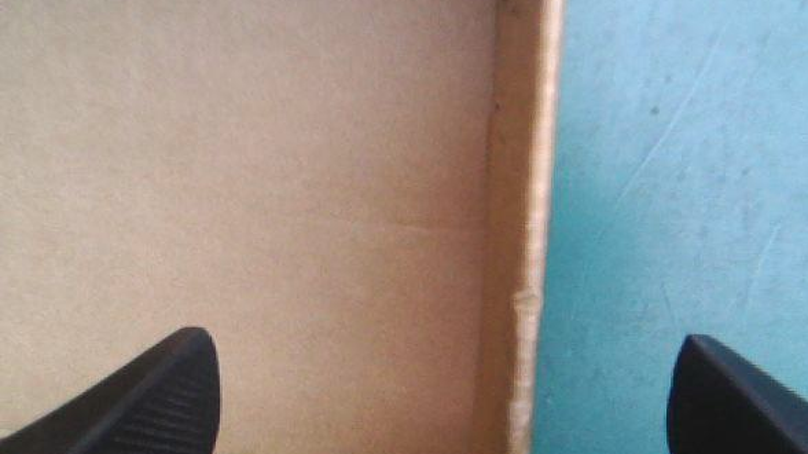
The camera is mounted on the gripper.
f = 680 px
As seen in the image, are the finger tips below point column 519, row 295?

Yes.

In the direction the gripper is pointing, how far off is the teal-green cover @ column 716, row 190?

Close to 8.3 centimeters.

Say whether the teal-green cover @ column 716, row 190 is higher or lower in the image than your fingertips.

The teal-green cover @ column 716, row 190 is higher in the image.

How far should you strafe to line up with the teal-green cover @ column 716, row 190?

Just about 7.9 centimeters right.

